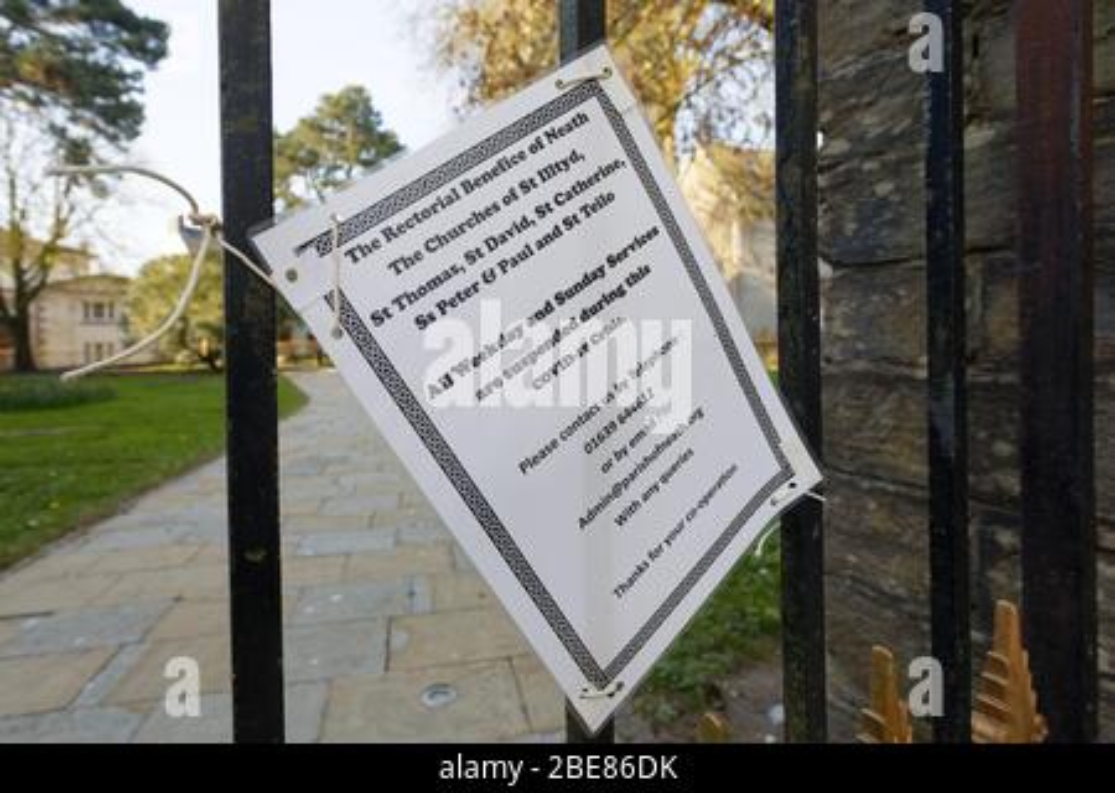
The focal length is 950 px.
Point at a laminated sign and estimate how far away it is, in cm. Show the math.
Location: (556, 370)
Edges: (447, 137), (680, 628)
Span in the image = sqrt((680 - 447)^2 + (628 - 137)^2) = 543 px
Actual span ≈ 29.5 cm
Depth = focal length * actual span / span in the image = 950 * 29.5 / 543 = 51.6 cm
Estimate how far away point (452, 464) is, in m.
0.496
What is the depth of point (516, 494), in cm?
50.7
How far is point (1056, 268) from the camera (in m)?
0.548
